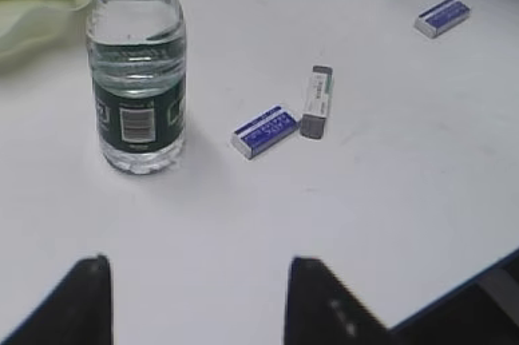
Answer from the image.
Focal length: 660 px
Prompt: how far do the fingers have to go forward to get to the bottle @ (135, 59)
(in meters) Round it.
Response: Something like 0.25 m.

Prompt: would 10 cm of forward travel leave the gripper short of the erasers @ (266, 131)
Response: yes

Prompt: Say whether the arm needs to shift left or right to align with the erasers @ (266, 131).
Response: For the erasers @ (266, 131), it's right.

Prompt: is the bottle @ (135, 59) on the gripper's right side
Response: no

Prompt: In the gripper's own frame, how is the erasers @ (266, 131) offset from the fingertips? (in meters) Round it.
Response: Move the gripper 0.05 m right, 0.09 m down and 0.32 m forward.

